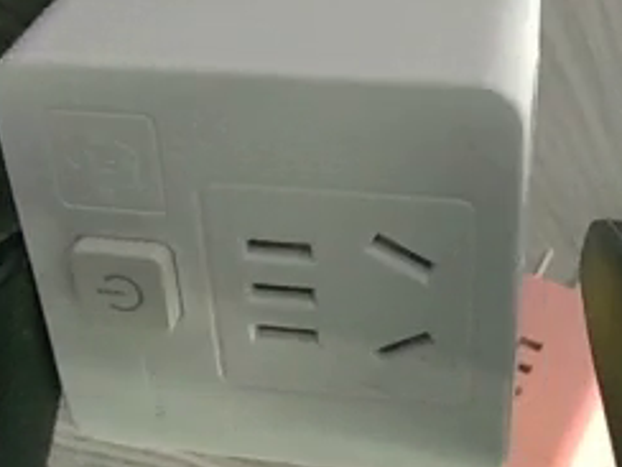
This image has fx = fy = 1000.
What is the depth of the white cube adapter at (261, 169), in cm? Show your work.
Actual size ≈ 5.7 cm
Opposite edges: (3, 149), (524, 190)
Apparent size = √((524 − 3)² + (190 − 149)²) = 523 px
Depth = focal length × actual size ÷ apparent size = 1000 × 5.7 ÷ 523 = 10.9 cm
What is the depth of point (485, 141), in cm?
10.1
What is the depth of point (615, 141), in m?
0.393
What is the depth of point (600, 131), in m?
0.374
